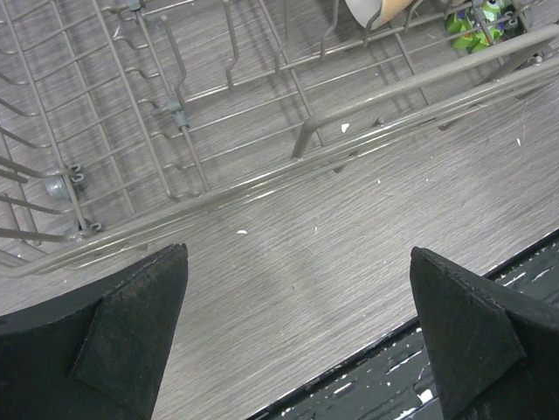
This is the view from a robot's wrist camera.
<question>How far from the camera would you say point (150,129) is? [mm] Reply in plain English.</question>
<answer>Point (150,129) lies at roughly 363 mm from the camera.</answer>
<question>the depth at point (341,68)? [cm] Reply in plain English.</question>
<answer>The estimated depth of point (341,68) from the camera is 38.1 cm.</answer>
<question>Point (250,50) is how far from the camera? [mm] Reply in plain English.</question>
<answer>Looking through the camera, point (250,50) is about 379 mm away.</answer>
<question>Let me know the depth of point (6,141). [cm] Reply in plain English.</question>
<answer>From where the picture was taken, point (6,141) is about 35.5 cm away.</answer>
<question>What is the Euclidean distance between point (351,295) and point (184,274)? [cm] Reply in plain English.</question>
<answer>Point (351,295) and point (184,274) sit about 22.7 cm from each other.</answer>
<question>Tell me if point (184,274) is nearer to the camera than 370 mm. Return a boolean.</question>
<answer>true</answer>
